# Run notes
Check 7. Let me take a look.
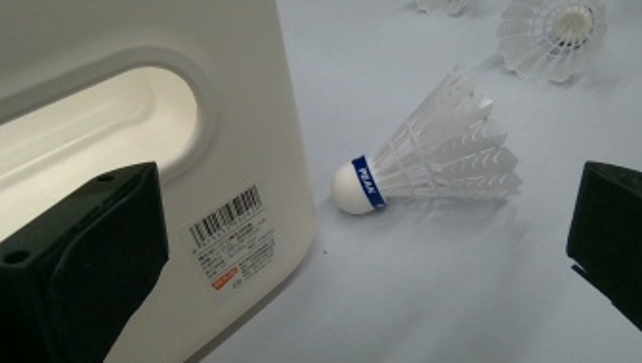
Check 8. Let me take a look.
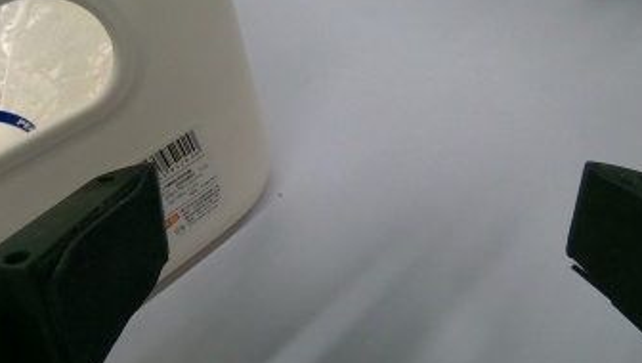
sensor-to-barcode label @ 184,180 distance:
5 in
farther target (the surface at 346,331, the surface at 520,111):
the surface at 520,111
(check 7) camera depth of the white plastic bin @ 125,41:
3 in
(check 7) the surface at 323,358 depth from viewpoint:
6 in
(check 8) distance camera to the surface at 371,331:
6 in
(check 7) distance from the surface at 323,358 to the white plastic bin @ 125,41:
5 in
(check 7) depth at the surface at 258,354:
6 in
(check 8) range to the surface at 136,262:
3 in
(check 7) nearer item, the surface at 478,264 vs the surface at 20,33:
the surface at 20,33
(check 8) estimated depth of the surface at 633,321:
3 in
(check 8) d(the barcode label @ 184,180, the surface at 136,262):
2 in
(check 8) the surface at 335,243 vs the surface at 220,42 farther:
the surface at 335,243
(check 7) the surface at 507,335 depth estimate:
6 in
